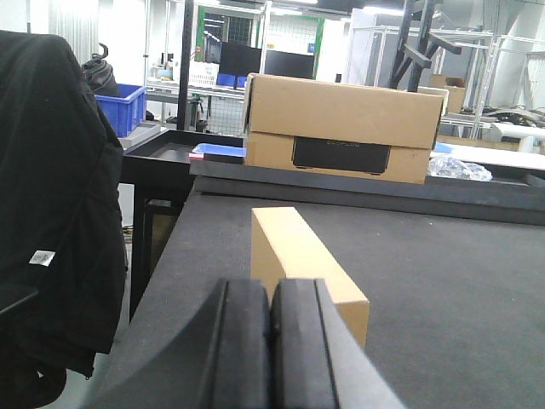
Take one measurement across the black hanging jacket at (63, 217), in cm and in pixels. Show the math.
Real size ~ 77.3 cm
Edge pixels: (63, 39), (63, 388)
Apparent size = 388 - 39 = 349 px
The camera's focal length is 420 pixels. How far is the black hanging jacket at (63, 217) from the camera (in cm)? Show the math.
Depth = focal length * real size / apparent size = 420 * 77.3 / 349 = 93.0 cm
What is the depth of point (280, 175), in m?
1.018
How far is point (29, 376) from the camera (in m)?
0.912
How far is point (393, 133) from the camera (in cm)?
103.6
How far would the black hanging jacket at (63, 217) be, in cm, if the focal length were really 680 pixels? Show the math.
Depth = focal length * real size / apparent size = 680 * 77.3 / 349 = 150.6 cm
